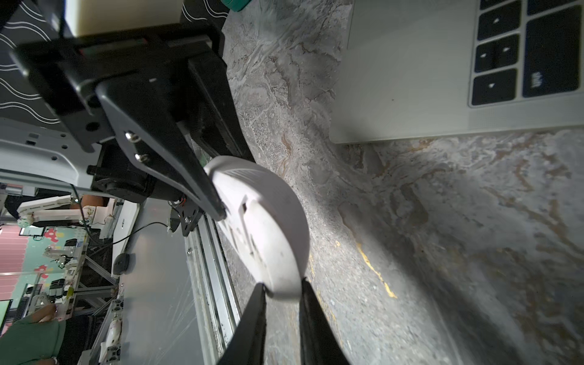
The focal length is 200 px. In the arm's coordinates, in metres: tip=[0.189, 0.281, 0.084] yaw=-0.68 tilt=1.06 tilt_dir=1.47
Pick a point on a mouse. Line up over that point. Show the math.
Mouse: pixel (262, 227)
Going straight down, the gripper lands at: (284, 295)
Error right in the image ~ 0.004 m
Error up in the image ~ 0.027 m
Image right, in the arm's axes = (cos(yaw), sin(yaw)) = (cos(-0.68), sin(-0.68)) = (0.778, -0.629)
Image up, in the arm's axes = (-sin(yaw), cos(yaw)) = (0.629, 0.778)
Move = error right * image right + error up * image up = 0.004 * (0.778, -0.629) + 0.027 * (0.629, 0.778) = (0.020, 0.018) m
New position = tip + move = (0.189, 0.281) + (0.020, 0.018) = (0.209, 0.299) m
Length of the move = sqrt(0.020**2 + 0.018**2) = 0.027 m
Already lined up (within 0.02 m)? 0.027 >= 0.02, so no
